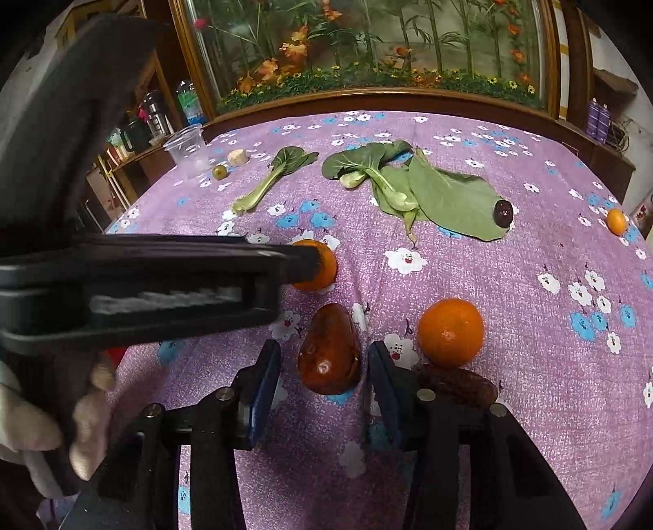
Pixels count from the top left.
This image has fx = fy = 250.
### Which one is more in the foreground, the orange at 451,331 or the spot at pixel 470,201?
The closer one is the orange at 451,331.

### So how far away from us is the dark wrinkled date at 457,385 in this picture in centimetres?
8.7 centimetres from the camera.

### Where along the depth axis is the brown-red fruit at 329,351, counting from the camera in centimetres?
10.4 centimetres or so.

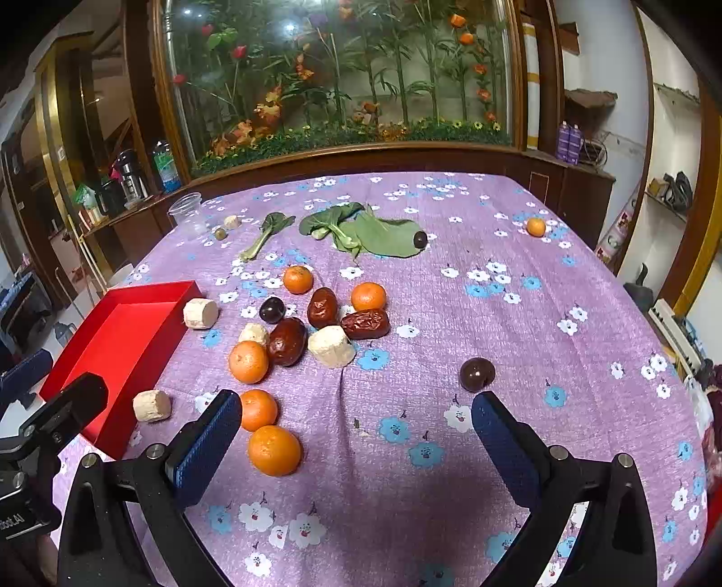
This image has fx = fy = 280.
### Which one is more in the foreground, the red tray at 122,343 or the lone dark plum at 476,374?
The closer one is the lone dark plum.

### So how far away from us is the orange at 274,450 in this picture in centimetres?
15.4 centimetres from the camera.

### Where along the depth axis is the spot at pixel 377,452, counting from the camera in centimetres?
17.3 centimetres or so.

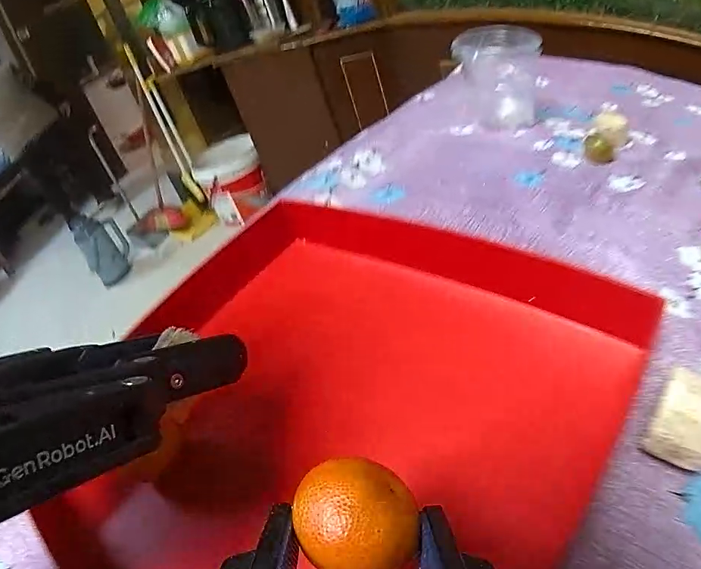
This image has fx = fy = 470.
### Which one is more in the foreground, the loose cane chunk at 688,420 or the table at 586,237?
The closer one is the loose cane chunk.

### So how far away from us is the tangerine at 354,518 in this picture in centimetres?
9.6 centimetres from the camera.

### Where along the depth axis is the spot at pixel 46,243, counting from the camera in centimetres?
291.5 centimetres or so.

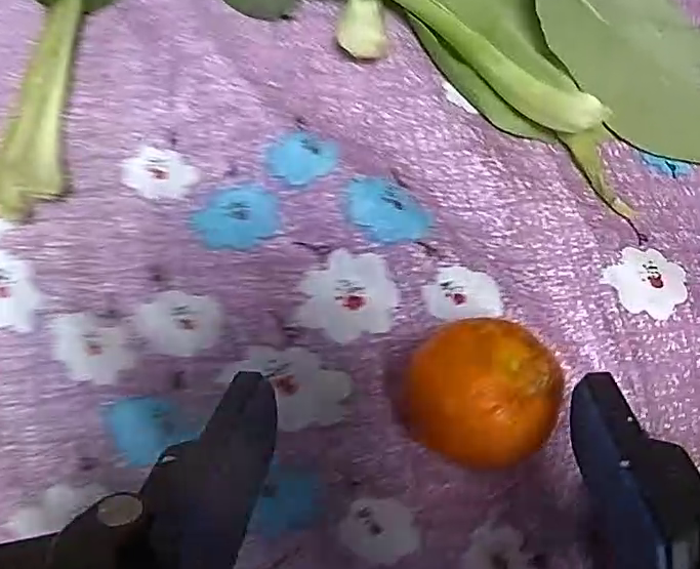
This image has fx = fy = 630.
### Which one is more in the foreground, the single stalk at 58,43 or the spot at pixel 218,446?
The closer one is the spot at pixel 218,446.

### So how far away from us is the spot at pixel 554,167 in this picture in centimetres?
17.7 centimetres from the camera.

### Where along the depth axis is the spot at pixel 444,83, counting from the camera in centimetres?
19.1 centimetres or so.

